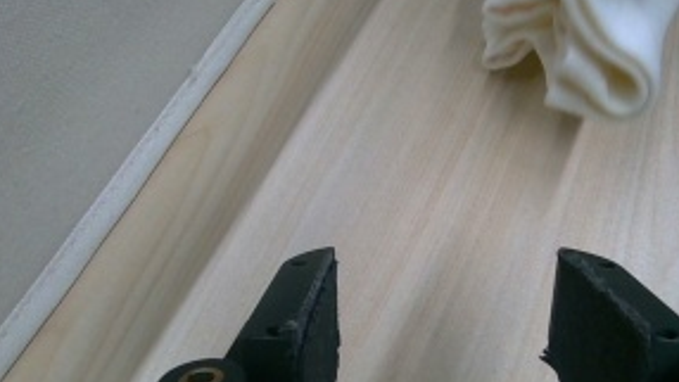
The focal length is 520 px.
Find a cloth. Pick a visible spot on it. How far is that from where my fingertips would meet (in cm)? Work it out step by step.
Where the fingertips would meet: pixel (445, 288), depth: about 11.4 cm
Cloth: pixel (580, 34), depth: about 15.3 cm
Ahead = object depth - fingertip depth = 15.3 - 11.4 = 3.9 cm
Right of the fingertips: about 4.4 cm
Down from the fingertips: about -7.3 cm
Straight-line distance = sqrt(ahead^2 + right^2 + down^2) = sqrt(3.9^2 + 4.4^2 + (-7.3)^2) = 9.4 cm
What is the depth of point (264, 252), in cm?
17.1
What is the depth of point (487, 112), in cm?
19.6
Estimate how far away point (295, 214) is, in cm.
17.7
